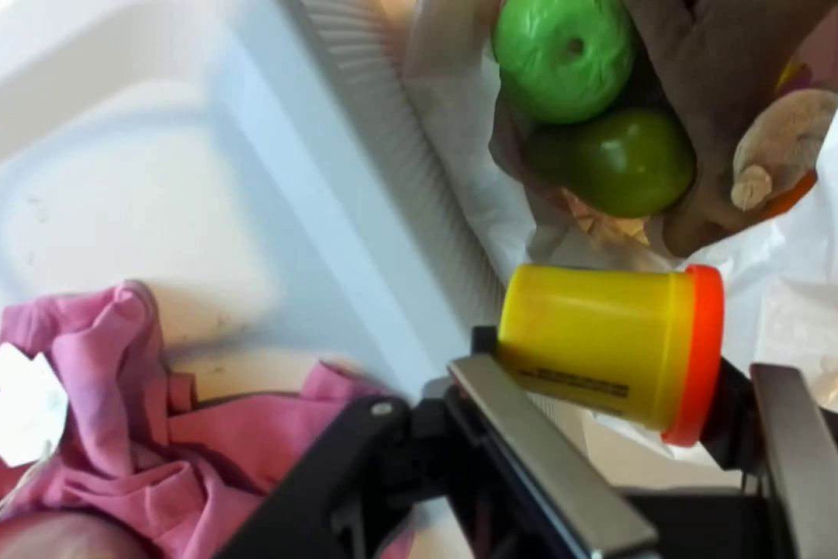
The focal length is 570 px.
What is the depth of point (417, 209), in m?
0.232
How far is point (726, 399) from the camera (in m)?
0.134
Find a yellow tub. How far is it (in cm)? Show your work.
Position in the image: (589, 333)
Edge pixels: (498, 342), (721, 358)
Size in the image = √((721 − 498)² + (358 − 342)²) = 224 px
Physical size ≈ 5.2 cm
Distance from the camera = focal length × physical size / size in the image = 570 × 5.2 / 224 = 13.2 cm
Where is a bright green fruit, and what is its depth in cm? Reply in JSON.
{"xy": [565, 59], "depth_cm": 29.1}
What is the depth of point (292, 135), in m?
0.210
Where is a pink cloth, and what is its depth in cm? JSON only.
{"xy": [209, 443], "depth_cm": 24.4}
